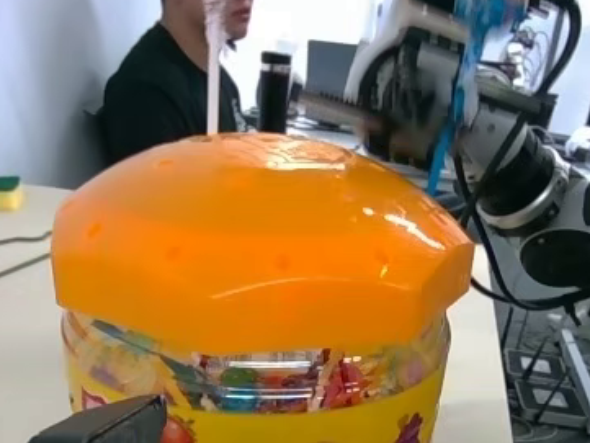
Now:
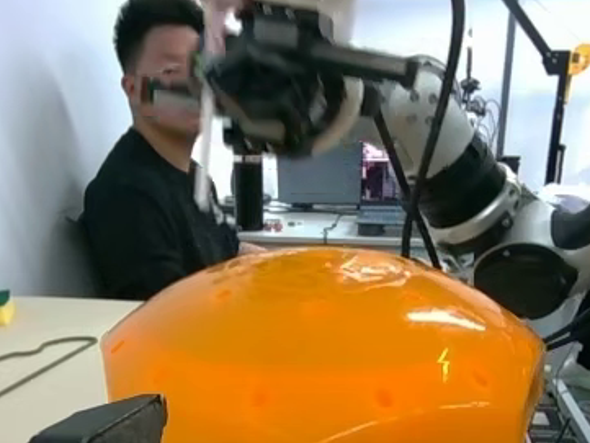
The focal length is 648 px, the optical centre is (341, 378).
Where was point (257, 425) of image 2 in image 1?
[170, 276]
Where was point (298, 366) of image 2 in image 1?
[214, 228]
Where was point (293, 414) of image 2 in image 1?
[202, 268]
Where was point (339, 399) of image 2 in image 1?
[244, 259]
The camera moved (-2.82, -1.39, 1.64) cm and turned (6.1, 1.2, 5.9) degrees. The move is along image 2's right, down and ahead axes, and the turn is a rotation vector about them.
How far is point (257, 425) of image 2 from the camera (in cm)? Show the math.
Same point in image 1: (170, 276)
Lens distortion: small
Corrected for the turn = (170, 276) rotated by (-6.1, -1.2, -5.9) degrees = (151, 364)
Disparity in x = 151 - 257 = -106 px
Pixels from centre = 151 - 341 = -190 px
Depth = (focal length * move right - pixels from centre * move ahead) / disparity = (648 * (-2.82) - (-190) * 1.64) / (-106) = (-1827.36 - (-311.6)) / (-106) = -1515.76 / (-106) = 14.3 cm
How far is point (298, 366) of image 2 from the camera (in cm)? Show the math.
Same point in image 1: (214, 228)
Lens distortion: small
Corrected for the turn = (214, 228) rotated by (-6.1, -1.2, -5.9) degrees = (191, 313)
Disparity in x = 191 - 298 = -107 px
Pixels from centre = 191 - 341 = -150 px
Depth = (focal length * move right - pixels from centre * move ahead) / disparity = (648 * (-2.82) - (-150) * 1.64) / (-107) = (-1827.36 - (-246)) / (-107) = -1581.36 / (-107) = 14.8 cm
